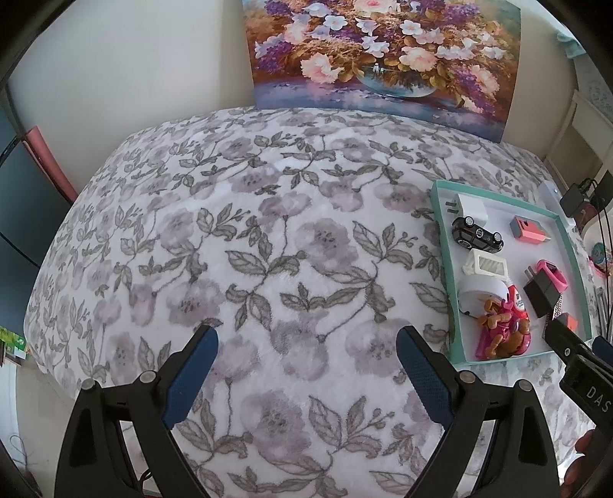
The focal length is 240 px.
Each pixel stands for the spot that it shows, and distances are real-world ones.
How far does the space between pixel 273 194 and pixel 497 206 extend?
342mm

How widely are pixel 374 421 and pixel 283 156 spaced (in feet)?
1.230

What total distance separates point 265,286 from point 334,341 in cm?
9.1

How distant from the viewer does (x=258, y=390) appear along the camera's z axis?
19.4 cm

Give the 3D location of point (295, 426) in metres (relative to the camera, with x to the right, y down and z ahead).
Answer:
(-0.009, 0.147, 0.175)

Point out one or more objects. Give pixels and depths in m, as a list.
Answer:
- blanket (230,238): 0.280 m
- tray (435,203): 0.261 m

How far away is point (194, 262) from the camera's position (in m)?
0.267

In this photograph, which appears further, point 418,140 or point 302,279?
point 418,140

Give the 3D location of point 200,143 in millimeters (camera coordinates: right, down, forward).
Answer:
(-218, -249, 409)

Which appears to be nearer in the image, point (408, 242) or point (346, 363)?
point (346, 363)

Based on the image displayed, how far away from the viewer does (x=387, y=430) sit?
0.541 feet

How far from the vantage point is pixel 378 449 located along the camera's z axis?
0.156 meters

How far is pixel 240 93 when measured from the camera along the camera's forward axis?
47.7cm

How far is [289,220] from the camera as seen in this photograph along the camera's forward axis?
0.285 m

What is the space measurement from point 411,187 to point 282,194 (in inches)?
7.13

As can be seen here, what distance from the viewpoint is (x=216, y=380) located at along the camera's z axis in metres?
0.199

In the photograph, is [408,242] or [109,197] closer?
[408,242]

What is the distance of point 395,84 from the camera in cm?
35.2
